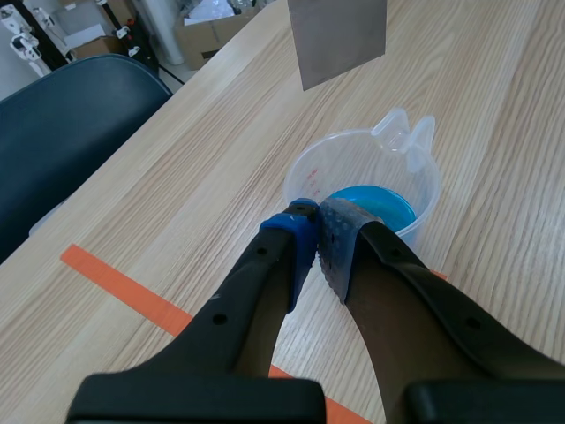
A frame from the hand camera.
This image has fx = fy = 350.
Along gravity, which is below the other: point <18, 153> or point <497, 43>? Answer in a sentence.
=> Point <497, 43> is lower.
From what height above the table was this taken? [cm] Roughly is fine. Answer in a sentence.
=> It's 25 cm up.
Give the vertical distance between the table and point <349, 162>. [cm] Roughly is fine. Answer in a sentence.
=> It's 6 cm up.
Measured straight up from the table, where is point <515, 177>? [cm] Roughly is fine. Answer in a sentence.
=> Its height is 0 cm.
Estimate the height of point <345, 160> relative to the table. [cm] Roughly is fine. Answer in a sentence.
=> It's 6 cm up.
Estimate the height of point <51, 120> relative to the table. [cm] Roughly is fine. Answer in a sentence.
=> Its height is 3 cm.
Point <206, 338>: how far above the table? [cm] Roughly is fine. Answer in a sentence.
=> Its height is 19 cm.
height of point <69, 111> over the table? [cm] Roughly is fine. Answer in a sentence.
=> It's 3 cm up.
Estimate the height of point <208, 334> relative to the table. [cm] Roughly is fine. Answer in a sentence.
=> It's 19 cm up.
